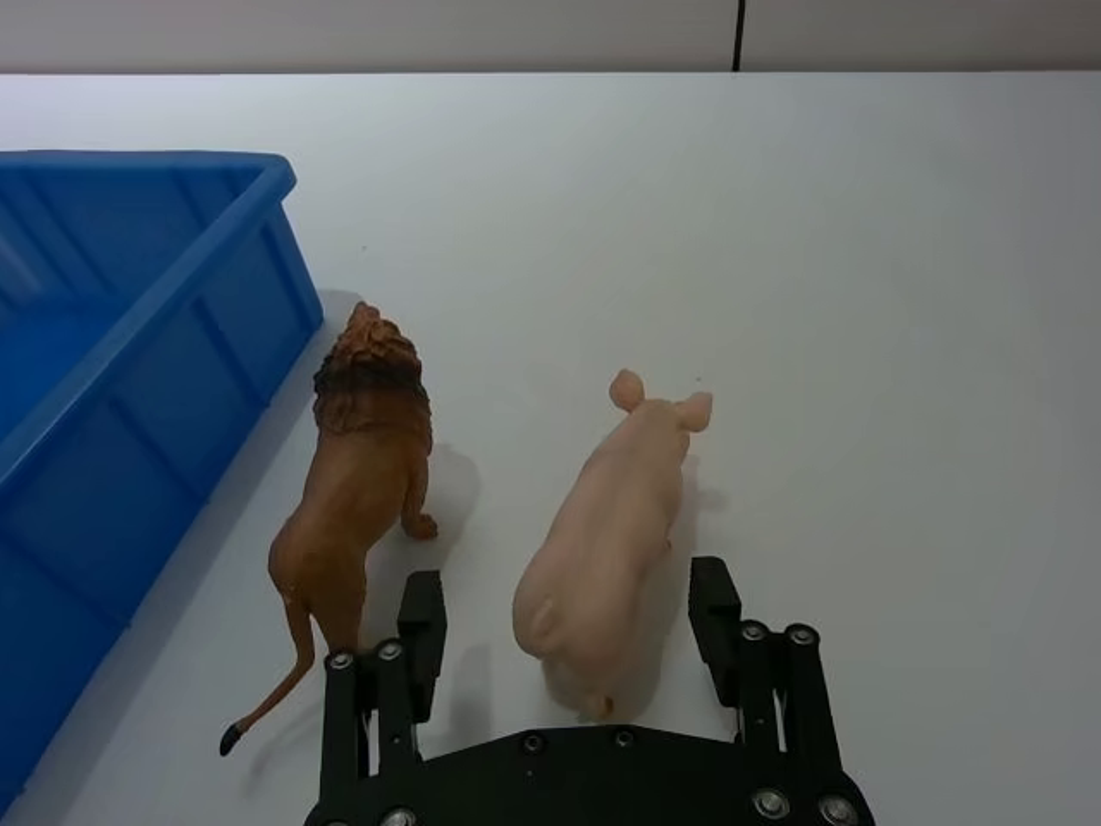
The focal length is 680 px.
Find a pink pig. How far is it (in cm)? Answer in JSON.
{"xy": [611, 525], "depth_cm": 17.3}
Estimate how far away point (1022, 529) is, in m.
0.205
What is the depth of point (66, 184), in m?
0.288
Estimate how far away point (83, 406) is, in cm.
18.2
